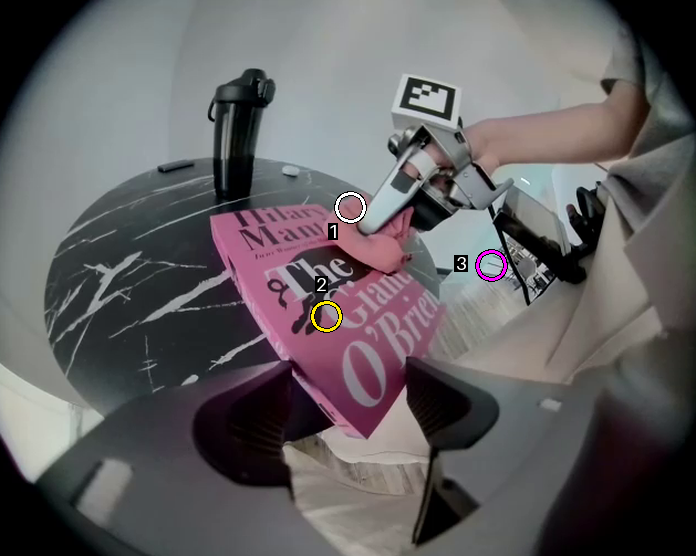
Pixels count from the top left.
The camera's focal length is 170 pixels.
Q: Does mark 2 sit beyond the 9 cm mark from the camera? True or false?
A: True
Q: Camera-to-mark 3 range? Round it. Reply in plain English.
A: Mark 3 sits about 231 cm away.
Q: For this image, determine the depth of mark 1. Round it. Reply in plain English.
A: Estimated at 18 cm.
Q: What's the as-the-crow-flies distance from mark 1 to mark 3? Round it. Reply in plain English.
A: Around 324 cm.
